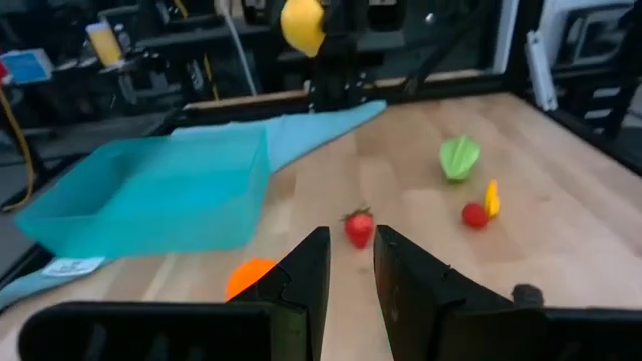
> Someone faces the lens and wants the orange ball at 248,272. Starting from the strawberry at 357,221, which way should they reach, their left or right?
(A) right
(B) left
(A) right
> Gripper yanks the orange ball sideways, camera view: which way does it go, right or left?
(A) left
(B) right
(B) right
